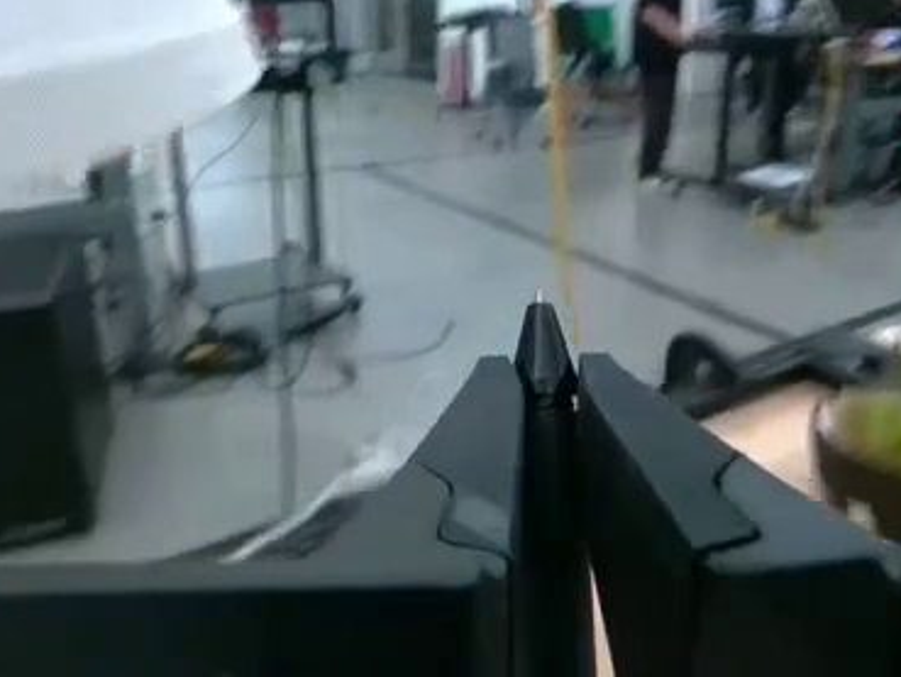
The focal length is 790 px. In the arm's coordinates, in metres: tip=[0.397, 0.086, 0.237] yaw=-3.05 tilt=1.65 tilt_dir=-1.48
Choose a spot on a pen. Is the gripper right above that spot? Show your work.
Pen: at (545, 340)
Going straight down, the gripper lands at: (535, 383)
Error right in the image: about 0.001 m
Error up in the image: about -0.002 m
Image right, in the arm's axes = (cos(yaw), sin(yaw)) = (cos(-3.05), sin(-3.05)) = (-0.996, -0.091)
Image up, in the arm's axes = (-sin(yaw), cos(yaw)) = (0.091, -0.996)
Move = error right * image right + error up * image up = 0.001 * (-0.996, -0.091) + (-0.002) * (0.091, -0.996) = (-0.001, 0.002) m
New position = tip + move = (0.397, 0.086) + (-0.001, 0.002) = (0.396, 0.088) m
Length of the move = sqrt((-0.001)^2 + 0.002^2) = 0.002 m
Lined up (within 0.02 m)? 0.002 < 0.02, so yes
